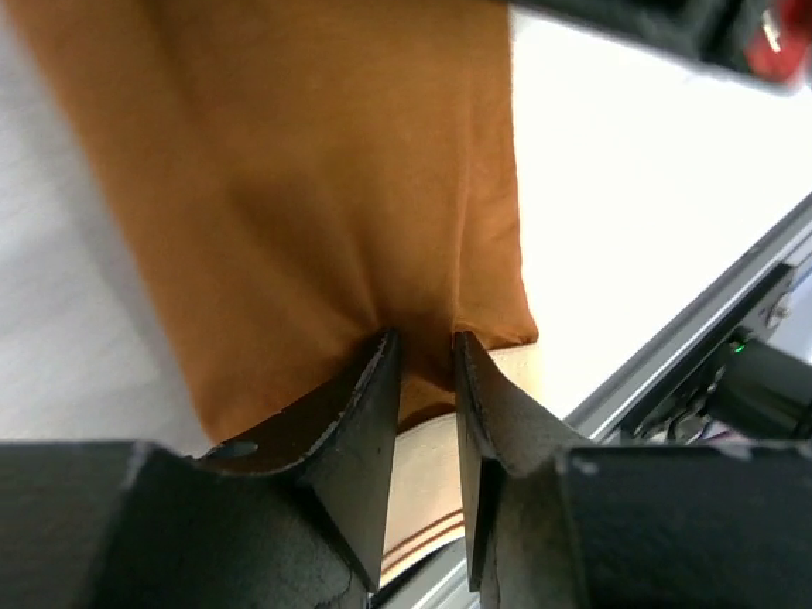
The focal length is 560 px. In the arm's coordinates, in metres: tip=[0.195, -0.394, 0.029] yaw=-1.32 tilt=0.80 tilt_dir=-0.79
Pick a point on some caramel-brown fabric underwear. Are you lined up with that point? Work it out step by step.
Caramel-brown fabric underwear: pixel (321, 143)
Going straight down, the gripper lands at: (427, 340)
Offset right in the image ≈ -0.023 m
Offset up in the image ≈ 0.058 m
Image right, in the arm's axes = (cos(yaw), sin(yaw)) = (cos(-1.32), sin(-1.32)) = (0.248, -0.969)
Image up, in the arm's axes = (-sin(yaw), cos(yaw)) = (0.969, 0.248)
Move = offset right × image right + offset up × image up = -0.023 × (0.248, -0.969) + 0.058 × (0.969, 0.248) = (0.050, 0.037) m
New position = tip + move = (0.195, -0.394) + (0.050, 0.037) = (0.245, -0.357) m
Length of the move = √(0.050² + 0.037²) = 0.062 m
Lined up (within 0.02 m)? 0.062 ≥ 0.02, so no
